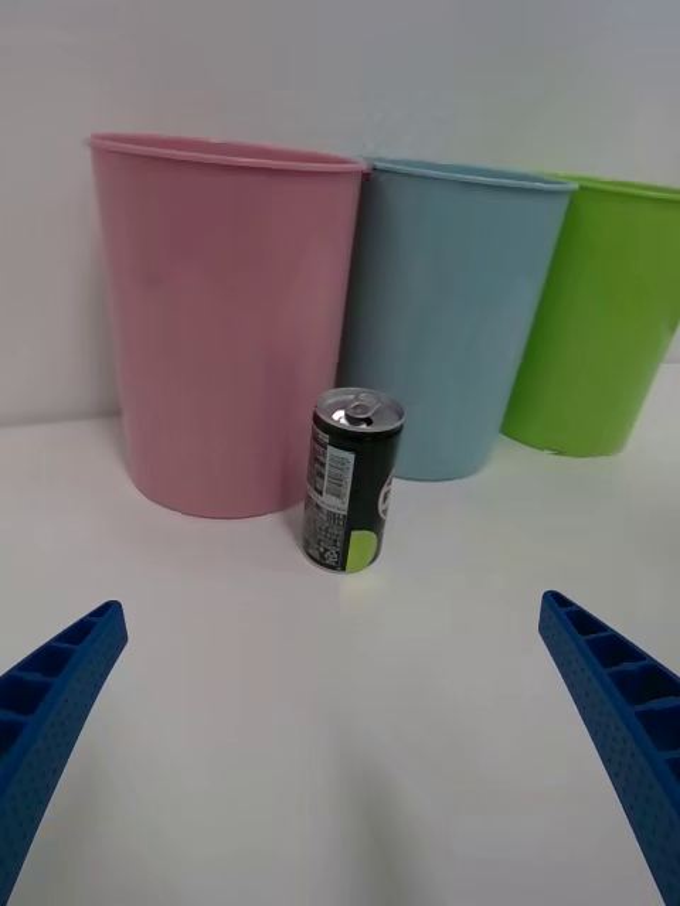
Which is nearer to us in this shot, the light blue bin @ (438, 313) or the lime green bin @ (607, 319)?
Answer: The light blue bin
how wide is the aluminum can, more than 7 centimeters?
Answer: No
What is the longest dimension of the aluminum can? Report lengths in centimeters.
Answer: Roughly 11.3 centimeters
